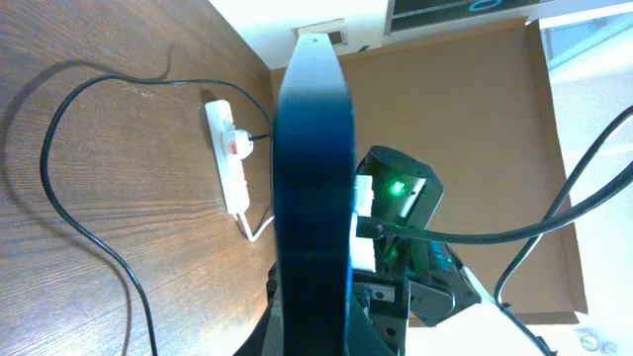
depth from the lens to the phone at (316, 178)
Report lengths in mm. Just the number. 51
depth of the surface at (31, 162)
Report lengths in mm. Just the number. 253
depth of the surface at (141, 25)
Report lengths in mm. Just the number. 414
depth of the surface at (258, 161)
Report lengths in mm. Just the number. 804
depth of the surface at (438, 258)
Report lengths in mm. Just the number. 298
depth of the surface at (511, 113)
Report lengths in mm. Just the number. 902
